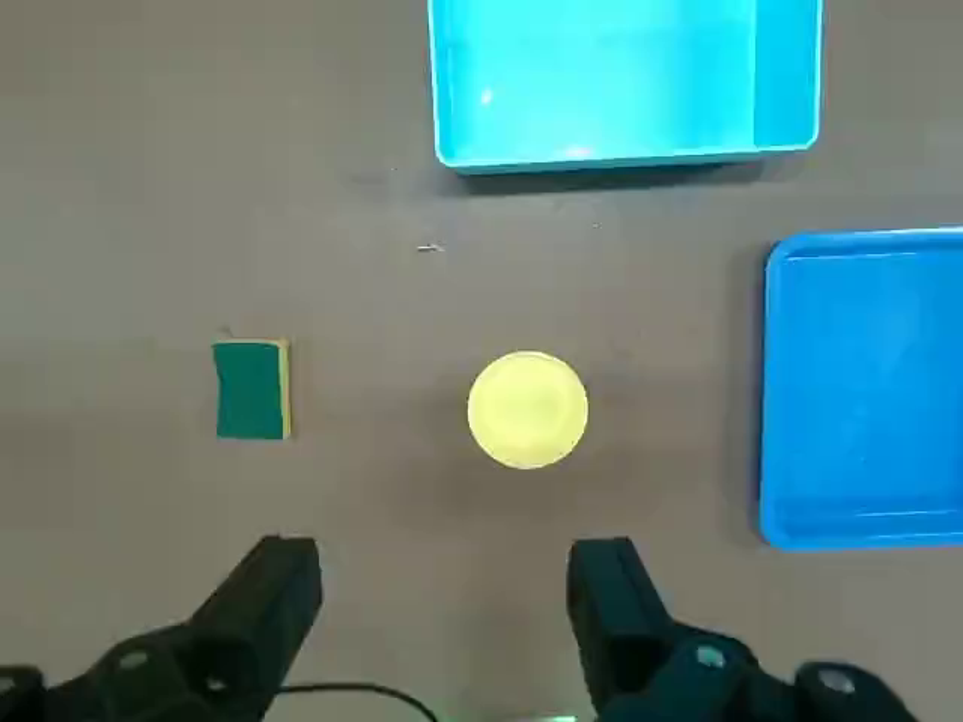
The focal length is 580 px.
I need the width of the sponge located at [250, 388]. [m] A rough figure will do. 0.08
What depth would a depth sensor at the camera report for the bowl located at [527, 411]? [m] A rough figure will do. 0.60
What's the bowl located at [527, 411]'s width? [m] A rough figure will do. 0.12
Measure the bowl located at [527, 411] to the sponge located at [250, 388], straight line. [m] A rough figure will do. 0.29
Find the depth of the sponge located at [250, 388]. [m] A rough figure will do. 0.61
